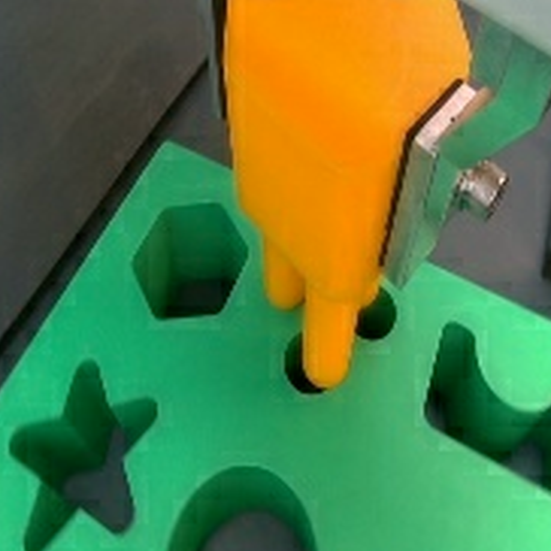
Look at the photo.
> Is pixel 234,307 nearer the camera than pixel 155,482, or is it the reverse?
Pixel 155,482
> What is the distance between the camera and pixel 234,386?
189mm
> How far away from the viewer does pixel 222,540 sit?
208mm
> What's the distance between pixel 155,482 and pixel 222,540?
51mm
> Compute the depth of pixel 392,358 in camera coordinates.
191mm
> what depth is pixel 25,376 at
193mm
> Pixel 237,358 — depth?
193mm
